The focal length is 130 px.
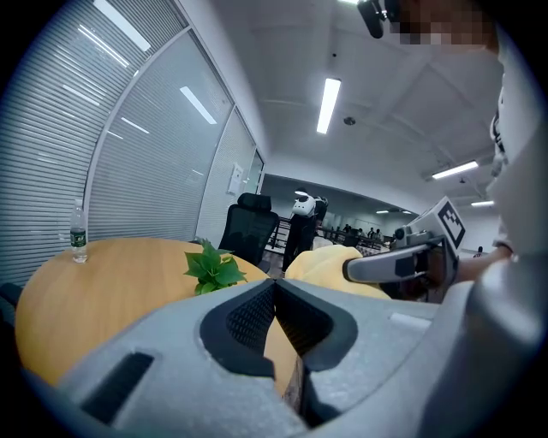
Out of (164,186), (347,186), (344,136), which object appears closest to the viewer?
(164,186)

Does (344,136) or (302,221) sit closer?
(302,221)

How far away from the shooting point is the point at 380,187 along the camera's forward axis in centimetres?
306.6

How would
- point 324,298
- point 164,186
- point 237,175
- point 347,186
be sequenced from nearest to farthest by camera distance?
point 324,298 → point 164,186 → point 237,175 → point 347,186

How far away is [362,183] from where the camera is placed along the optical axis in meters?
3.16

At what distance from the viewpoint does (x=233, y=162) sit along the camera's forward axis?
190.7cm

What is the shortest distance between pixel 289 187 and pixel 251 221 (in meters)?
3.08

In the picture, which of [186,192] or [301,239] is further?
[301,239]

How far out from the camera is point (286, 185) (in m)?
4.07

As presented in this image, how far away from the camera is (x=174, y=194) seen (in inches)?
39.65

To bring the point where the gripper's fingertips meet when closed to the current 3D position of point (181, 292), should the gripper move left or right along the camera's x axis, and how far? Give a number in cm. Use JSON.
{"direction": "left", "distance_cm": 33.7}

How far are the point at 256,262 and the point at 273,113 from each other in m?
3.09

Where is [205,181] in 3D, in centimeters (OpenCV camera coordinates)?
(-82.1, -41.9, 140.8)

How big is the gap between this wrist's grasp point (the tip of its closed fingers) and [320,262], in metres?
0.07

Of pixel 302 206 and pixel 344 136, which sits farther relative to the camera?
pixel 344 136

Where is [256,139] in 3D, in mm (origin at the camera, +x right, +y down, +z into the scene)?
(-382, -1609, 2450)

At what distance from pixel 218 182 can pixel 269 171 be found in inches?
86.11

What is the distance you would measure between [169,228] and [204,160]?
2.666 feet

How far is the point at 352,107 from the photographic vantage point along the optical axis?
5.499 feet

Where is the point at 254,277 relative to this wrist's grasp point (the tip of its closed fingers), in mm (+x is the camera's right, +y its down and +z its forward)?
(-114, 268, 530)

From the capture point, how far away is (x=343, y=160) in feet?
10.41

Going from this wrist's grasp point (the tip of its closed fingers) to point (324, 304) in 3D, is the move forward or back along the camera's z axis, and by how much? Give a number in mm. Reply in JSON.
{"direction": "back", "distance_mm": 44}

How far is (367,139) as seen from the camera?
96.21 inches

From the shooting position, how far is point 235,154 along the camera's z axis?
188.1cm

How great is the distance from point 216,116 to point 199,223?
51.04 inches

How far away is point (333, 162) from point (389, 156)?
5.232 feet

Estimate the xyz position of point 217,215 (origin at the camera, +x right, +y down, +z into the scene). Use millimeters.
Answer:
(-845, -25, 1830)
